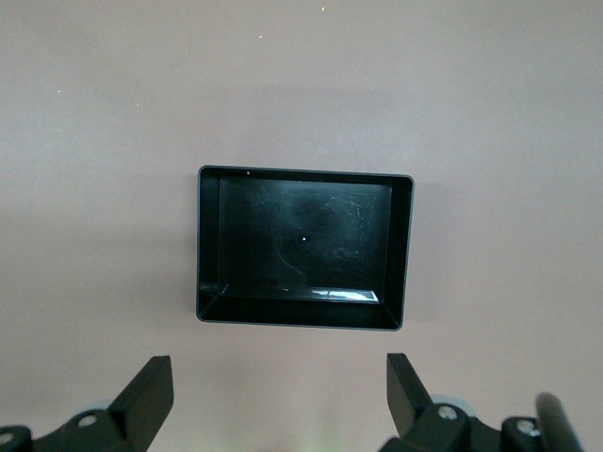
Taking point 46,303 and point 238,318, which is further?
point 46,303

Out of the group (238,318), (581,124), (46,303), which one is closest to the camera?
(238,318)

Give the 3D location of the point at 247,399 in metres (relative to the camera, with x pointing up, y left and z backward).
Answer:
(-0.330, 0.108, -0.695)

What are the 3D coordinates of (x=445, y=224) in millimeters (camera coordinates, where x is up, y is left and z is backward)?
(5, -251, -647)

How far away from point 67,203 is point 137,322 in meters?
0.25

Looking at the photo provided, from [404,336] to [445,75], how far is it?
1.531 ft

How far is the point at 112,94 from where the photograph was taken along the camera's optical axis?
0.63 m

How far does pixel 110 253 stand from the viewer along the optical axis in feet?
2.18

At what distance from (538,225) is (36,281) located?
91.9cm

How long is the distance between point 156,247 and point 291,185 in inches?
10.62

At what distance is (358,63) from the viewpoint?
2.012 feet

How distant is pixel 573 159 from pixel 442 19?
33.1 cm

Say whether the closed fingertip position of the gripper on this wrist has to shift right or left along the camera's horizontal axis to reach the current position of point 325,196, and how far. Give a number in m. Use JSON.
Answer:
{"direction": "right", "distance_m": 0.049}

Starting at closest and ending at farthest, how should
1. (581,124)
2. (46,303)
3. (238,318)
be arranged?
(238,318) → (581,124) → (46,303)

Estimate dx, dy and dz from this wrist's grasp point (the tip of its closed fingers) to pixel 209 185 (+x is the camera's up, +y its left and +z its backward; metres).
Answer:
(0.127, 0.142, -0.427)

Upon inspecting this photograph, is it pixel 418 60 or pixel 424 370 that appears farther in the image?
pixel 424 370

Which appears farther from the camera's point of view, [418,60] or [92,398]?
[92,398]

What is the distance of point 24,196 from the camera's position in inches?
25.62

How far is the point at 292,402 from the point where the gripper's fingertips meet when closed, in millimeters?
598

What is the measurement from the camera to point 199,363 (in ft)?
2.26

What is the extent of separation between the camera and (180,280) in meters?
0.67

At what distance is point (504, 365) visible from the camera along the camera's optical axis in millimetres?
676

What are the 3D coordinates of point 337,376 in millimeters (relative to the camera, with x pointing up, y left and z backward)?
(-281, -64, -687)

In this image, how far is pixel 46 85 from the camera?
2.057 feet

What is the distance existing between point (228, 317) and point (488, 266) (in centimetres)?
46.5

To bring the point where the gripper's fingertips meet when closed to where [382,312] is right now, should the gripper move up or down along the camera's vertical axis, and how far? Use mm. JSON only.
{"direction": "down", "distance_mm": 84}

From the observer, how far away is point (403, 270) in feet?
1.84
